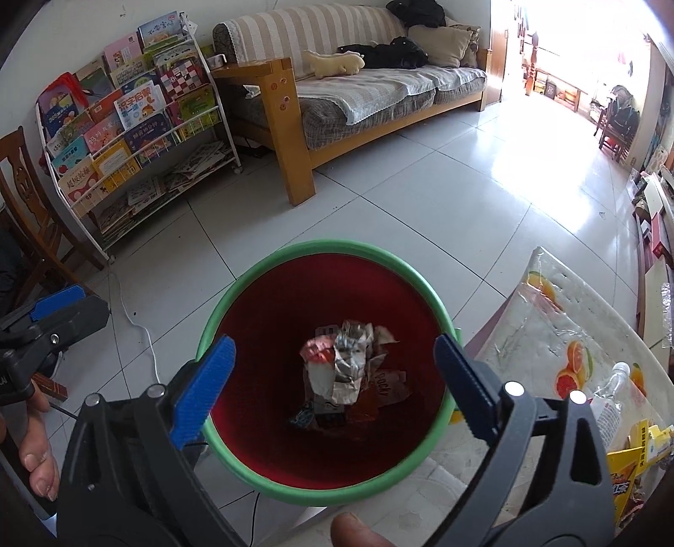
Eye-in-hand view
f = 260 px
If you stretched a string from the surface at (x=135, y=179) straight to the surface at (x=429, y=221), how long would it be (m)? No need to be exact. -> approx. 1.57 m
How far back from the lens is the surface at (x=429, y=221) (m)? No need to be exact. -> approx. 0.93 m
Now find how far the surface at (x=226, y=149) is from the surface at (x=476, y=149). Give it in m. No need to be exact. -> approx. 1.42 m
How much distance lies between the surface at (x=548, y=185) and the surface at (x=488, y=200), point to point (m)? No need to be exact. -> approx. 0.55 m
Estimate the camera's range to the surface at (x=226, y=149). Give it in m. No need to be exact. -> approx. 1.21 m
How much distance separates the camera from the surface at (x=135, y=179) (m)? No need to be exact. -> approx. 1.12 m
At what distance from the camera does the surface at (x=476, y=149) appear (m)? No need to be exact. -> approx. 1.26 m
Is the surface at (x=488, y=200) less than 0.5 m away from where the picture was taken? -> no
